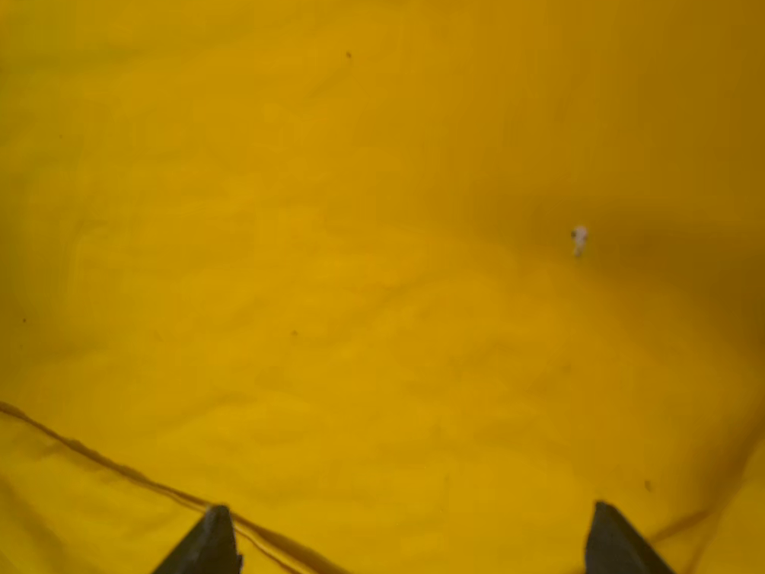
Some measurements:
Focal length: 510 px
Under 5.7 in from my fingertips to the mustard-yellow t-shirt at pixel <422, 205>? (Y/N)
Y
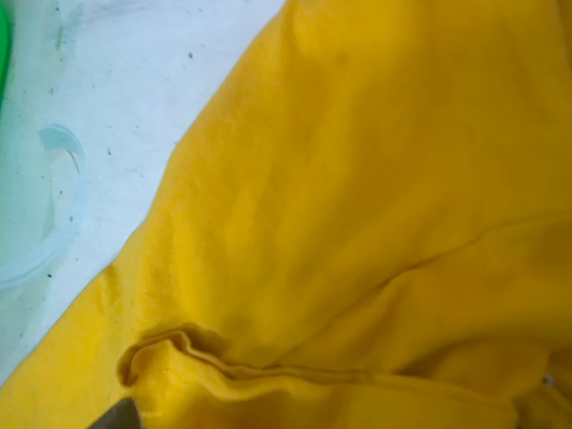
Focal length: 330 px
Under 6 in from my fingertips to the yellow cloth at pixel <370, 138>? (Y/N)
Y
